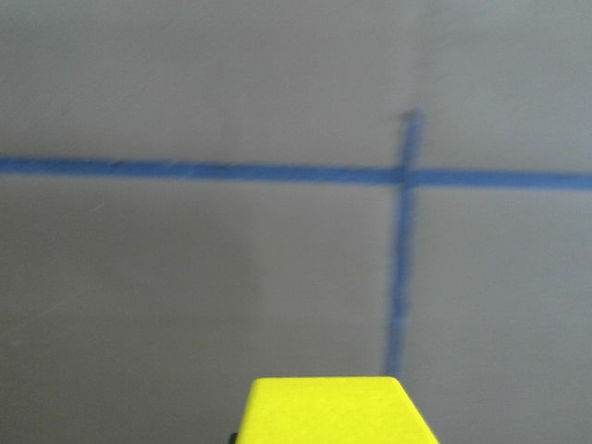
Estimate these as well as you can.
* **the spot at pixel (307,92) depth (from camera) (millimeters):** 251
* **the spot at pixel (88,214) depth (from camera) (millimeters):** 245
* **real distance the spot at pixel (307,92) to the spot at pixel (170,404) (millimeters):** 195
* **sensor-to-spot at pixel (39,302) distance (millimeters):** 242
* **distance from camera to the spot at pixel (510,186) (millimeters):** 252
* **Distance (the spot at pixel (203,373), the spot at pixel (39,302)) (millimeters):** 101
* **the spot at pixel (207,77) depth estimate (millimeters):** 250
